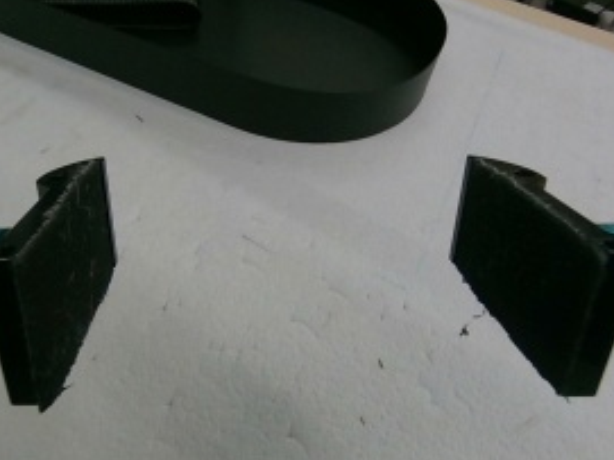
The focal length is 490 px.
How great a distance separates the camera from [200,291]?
175mm

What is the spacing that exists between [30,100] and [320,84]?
0.482 feet

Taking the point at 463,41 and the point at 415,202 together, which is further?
the point at 463,41

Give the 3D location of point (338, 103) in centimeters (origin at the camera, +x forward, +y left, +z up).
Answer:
(21.8, -1.3, 5.6)

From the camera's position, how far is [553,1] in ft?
6.064

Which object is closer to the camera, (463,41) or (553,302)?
(553,302)

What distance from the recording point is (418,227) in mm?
213

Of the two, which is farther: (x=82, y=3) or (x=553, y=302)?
(x=82, y=3)

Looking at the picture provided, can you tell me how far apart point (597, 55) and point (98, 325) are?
34.0 cm

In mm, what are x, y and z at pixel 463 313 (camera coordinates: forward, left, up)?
(190, -57, -31)

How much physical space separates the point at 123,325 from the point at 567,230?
132 mm

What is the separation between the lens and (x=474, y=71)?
0.298 metres

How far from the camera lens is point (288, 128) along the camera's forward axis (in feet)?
0.740

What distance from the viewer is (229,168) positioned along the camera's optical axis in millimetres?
214

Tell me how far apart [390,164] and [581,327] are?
159 millimetres

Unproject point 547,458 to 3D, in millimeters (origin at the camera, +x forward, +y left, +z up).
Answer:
(163, -73, -70)

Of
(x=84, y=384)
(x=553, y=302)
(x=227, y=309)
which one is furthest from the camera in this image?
(x=227, y=309)

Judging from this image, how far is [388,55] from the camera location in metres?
0.291

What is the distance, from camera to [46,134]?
20.7cm

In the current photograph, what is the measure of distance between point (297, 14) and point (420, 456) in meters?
0.256

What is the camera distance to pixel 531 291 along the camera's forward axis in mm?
93

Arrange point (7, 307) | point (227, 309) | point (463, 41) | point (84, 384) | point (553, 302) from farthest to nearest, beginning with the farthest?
point (463, 41)
point (227, 309)
point (84, 384)
point (553, 302)
point (7, 307)

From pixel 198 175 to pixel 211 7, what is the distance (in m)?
0.144
